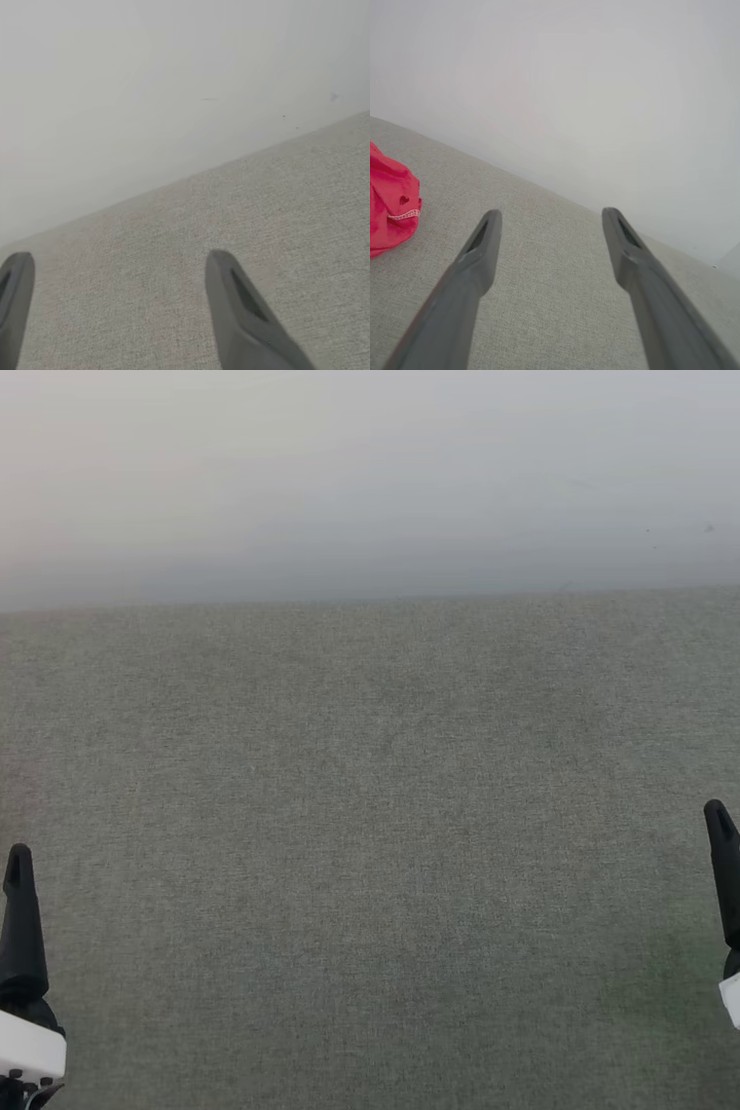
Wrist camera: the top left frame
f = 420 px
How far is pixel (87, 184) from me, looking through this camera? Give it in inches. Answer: About 25.4in.
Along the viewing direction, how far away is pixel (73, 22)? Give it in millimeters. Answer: About 524mm.
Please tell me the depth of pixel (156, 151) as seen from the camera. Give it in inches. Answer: About 24.8in.
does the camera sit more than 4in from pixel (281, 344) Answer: Nope.
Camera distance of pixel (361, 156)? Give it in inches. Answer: About 15.0in.
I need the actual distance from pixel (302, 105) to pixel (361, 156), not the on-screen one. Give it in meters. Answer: About 0.253m.
